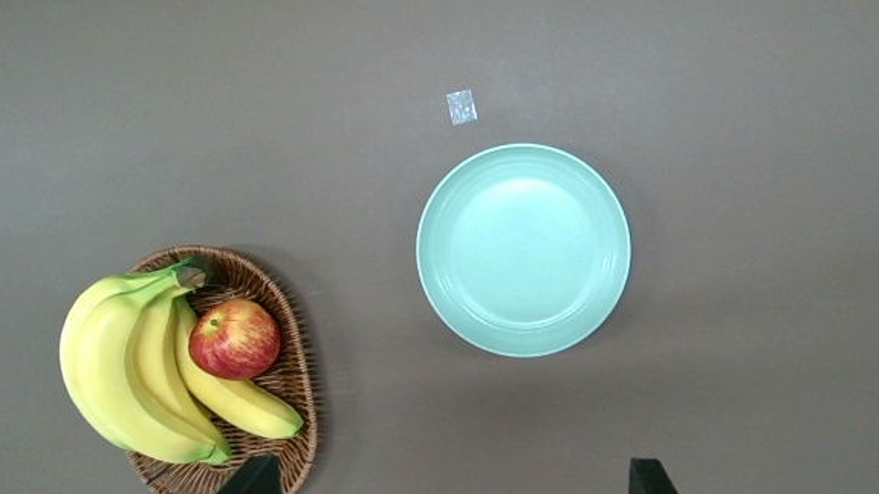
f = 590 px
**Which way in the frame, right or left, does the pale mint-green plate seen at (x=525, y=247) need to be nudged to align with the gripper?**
Left

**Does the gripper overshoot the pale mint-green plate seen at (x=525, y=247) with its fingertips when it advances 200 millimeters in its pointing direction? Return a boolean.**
False

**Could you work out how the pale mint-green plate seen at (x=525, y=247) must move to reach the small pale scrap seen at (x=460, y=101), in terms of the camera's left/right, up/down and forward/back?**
Left 61 millimeters / up 138 millimeters / back 2 millimeters

